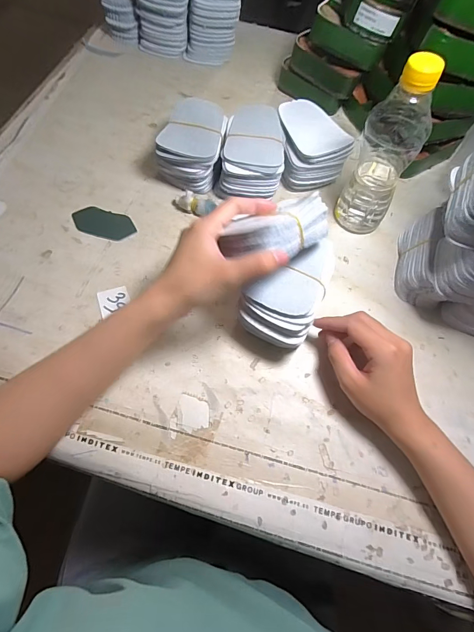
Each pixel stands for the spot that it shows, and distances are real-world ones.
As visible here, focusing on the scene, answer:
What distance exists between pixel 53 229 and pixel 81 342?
0.199m

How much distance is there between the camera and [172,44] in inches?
22.01

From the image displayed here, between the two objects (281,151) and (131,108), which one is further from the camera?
(131,108)

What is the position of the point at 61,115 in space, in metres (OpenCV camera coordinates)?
(-0.243, -0.278, 0.498)

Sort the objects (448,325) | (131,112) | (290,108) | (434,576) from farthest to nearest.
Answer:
1. (131,112)
2. (290,108)
3. (448,325)
4. (434,576)

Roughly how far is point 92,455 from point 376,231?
1.351 ft

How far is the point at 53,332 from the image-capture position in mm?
378

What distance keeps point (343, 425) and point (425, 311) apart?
17.2 centimetres

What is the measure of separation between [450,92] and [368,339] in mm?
333

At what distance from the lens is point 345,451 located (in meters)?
0.346

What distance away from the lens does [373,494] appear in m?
0.331

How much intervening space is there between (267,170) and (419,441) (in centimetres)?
32.5

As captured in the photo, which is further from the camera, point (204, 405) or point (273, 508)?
point (204, 405)

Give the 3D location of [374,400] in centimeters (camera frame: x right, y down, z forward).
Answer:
(12.1, 7.5, 31.8)

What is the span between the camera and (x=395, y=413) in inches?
12.34

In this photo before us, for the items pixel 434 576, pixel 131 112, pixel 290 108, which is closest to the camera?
pixel 434 576

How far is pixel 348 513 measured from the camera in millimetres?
323

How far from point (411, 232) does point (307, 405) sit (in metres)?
0.246

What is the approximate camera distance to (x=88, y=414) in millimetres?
345

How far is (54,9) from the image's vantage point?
1.942m

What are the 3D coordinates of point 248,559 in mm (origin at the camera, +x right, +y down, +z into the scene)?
(16, 331, 488)

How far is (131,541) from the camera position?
48.5 cm

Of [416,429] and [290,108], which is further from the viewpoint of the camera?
[290,108]
